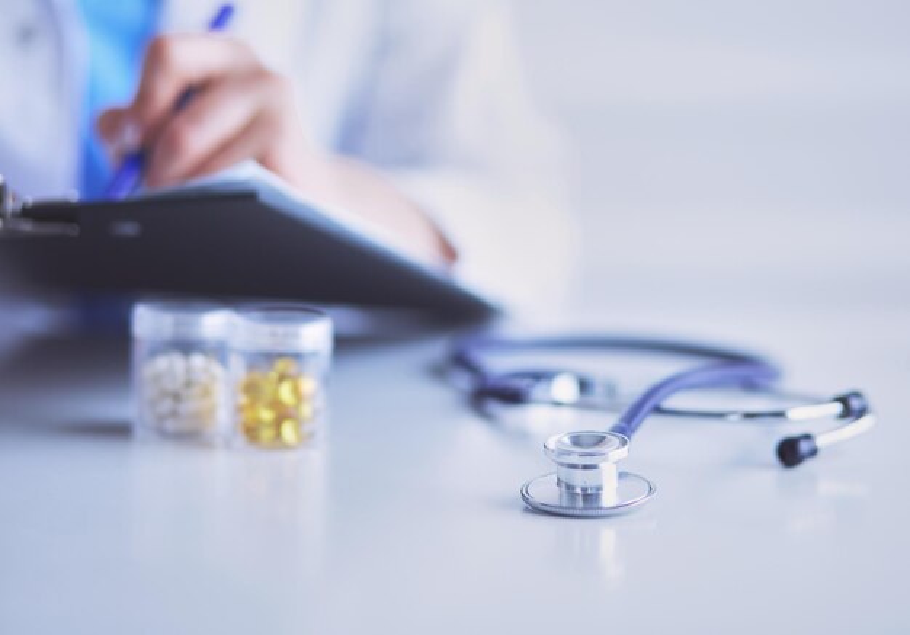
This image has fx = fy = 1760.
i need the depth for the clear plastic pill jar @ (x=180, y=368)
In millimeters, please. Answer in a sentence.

In camera coordinates, the clear plastic pill jar @ (x=180, y=368) has a depth of 714 mm.

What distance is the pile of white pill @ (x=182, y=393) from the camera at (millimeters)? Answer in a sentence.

In this image, the depth of the pile of white pill @ (x=182, y=393) is roughly 707 mm.

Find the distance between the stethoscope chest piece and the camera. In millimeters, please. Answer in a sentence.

The stethoscope chest piece has a depth from the camera of 615 mm.

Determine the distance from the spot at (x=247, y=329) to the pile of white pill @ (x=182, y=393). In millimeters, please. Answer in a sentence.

The 3D distance between the spot at (x=247, y=329) and the pile of white pill @ (x=182, y=393) comes to 37 mm.

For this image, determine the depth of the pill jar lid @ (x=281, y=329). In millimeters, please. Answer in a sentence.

The pill jar lid @ (x=281, y=329) appears at a camera distance of 700 mm.

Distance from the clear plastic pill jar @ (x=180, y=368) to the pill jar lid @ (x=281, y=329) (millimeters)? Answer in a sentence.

The real-world distance between the pill jar lid @ (x=281, y=329) and the clear plastic pill jar @ (x=180, y=368) is approximately 47 mm.

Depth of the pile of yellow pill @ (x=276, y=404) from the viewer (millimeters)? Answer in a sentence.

The camera sees the pile of yellow pill @ (x=276, y=404) at a depth of 695 mm.

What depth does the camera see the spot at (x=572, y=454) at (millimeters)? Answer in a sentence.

From the lens, the spot at (x=572, y=454) is about 610 mm away.

